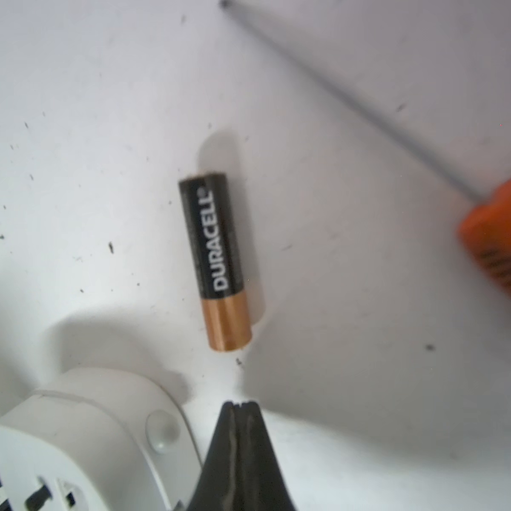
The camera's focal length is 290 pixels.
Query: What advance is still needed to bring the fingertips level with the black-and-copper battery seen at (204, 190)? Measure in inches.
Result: 0.5
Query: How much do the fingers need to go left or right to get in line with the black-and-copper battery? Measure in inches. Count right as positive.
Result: -0.3
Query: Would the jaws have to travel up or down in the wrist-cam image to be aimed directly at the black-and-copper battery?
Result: up
